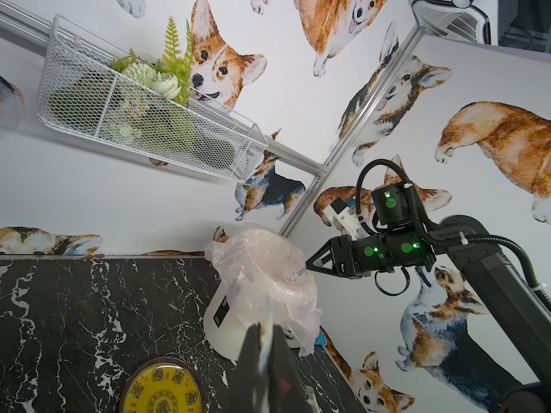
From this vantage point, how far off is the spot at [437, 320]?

0.688 m

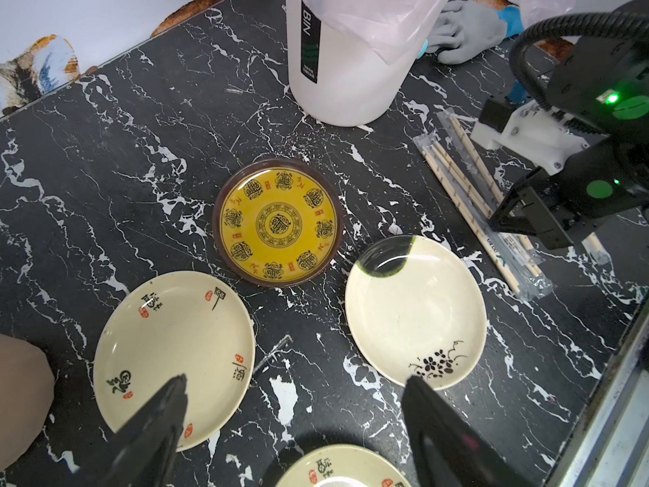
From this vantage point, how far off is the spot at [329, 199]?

0.330 m

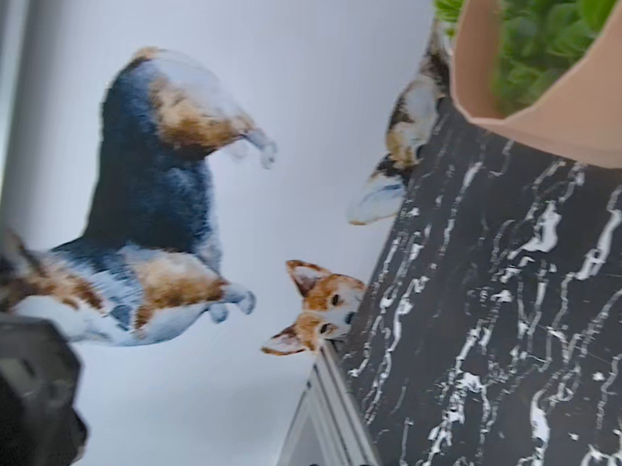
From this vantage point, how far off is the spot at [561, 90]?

0.196 m

